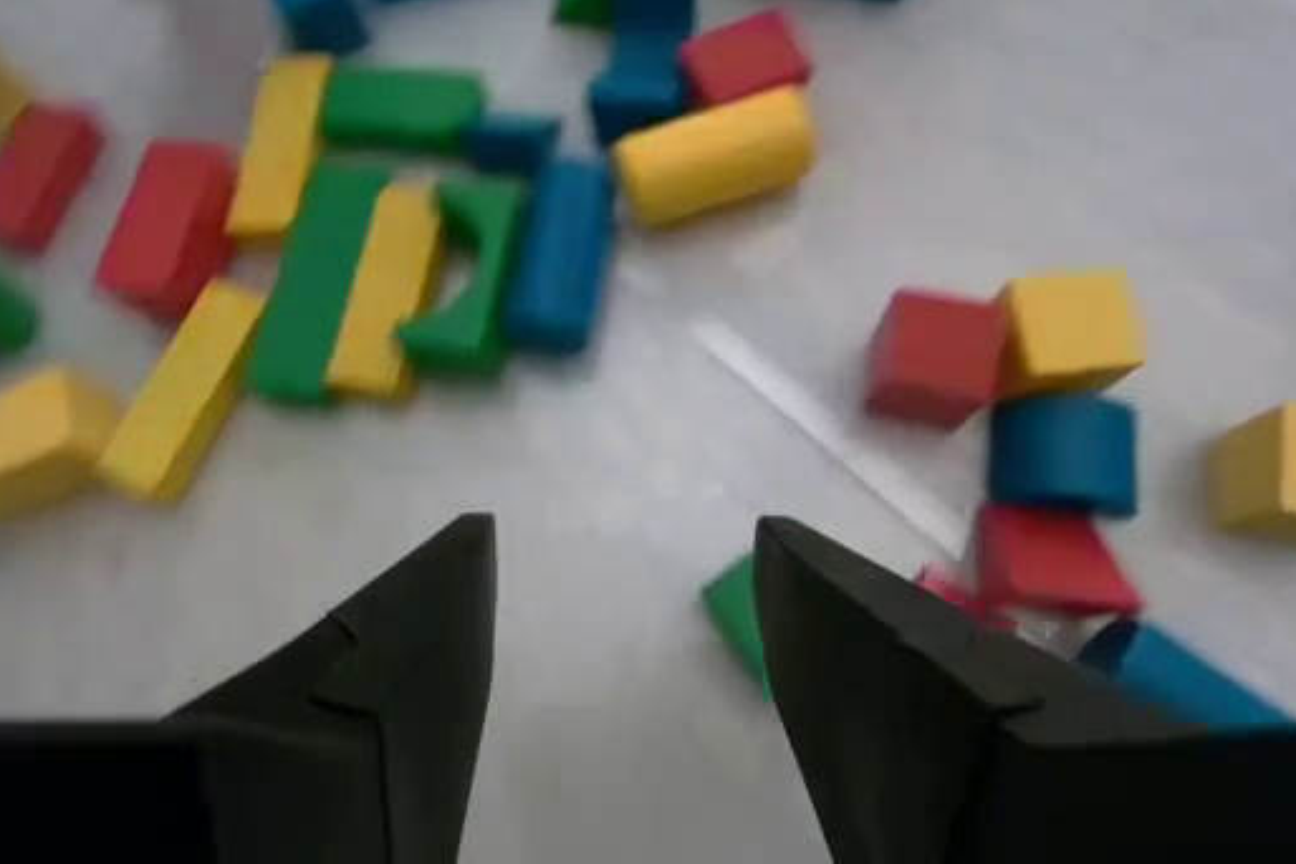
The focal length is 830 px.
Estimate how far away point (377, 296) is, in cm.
27.7
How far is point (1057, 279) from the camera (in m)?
0.230
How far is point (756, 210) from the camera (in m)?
0.286
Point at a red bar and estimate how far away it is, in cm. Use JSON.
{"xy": [170, 248], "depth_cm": 28.1}
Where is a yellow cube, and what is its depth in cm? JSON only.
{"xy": [1287, 461], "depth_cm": 20.7}
